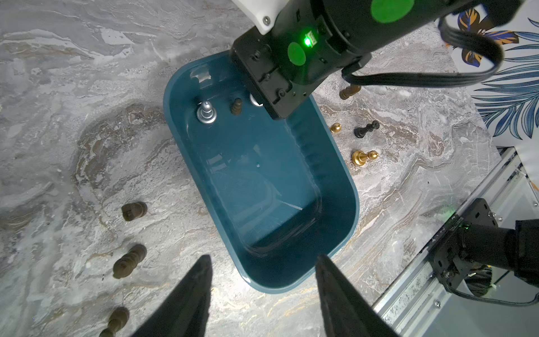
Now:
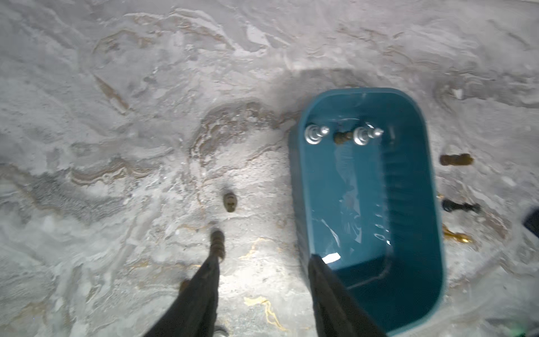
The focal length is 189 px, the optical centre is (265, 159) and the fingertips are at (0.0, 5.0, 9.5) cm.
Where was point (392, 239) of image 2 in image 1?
[317, 181]
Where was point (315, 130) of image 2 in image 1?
[203, 108]
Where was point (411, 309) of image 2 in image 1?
[339, 233]
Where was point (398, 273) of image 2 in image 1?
[329, 208]
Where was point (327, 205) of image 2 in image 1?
[245, 174]
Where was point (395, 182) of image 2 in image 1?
[300, 129]
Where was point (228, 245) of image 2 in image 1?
[152, 254]
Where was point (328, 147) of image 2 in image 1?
[228, 120]
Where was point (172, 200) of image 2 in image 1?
[70, 235]
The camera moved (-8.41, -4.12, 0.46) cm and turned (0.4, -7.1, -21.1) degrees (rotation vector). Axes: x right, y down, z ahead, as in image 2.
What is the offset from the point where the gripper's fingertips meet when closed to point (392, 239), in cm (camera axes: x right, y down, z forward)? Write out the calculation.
Same point in image 1: (317, 181)
Lens distortion: small
With the camera's turn undone = (317, 181) rotated by (-0.4, 7.1, 21.1) degrees = (330, 206)
Shift in x = 330 - 392 = -62 px
Pixels from centre = 330 - 265 = 65 px
Depth = (focal length * move right - pixels from centre * move ahead) / shift = (189 * (-8.41) - 65 * 0.46) / (-62) = (-1589.49 - 29.9) / (-62) = -1619.39 / (-62) = 26.1 cm
Right of the camera ~ 17.7 cm
Down from the camera ~ 10.4 cm
From the fingertips = (right, down, depth) - fingertips = (17.7, 10.4, 26.1) - (0.0, 5.0, 9.5) = (17.7, 5.4, 16.6) cm
Would closing now pinch that exact spot? no
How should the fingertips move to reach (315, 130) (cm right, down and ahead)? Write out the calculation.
Same point in image 1: (203, 108)
Lens distortion: small
With the camera's turn undone = (203, 108) rotated by (-0.4, 7.1, 21.1) degrees = (249, 96)
Shift in x = 249 - 315 = -66 px
Pixels from centre = 249 - 265 = -16 px
Depth = (focal length * move right - pixels from centre * move ahead) / shift = (189 * (-8.41) - (-16) * 0.46) / (-66) = (-1589.49 - (-7.36)) / (-66) = -1582.13 / (-66) = 24.0 cm
Right of the camera ~ 6.3 cm
Down from the camera ~ -3.4 cm
From the fingertips = (right, down, depth) - fingertips = (6.3, -3.4, 24.0) - (0.0, 5.0, 9.5) = (6.3, -8.4, 14.5) cm
Would closing now pinch that exact spot? no
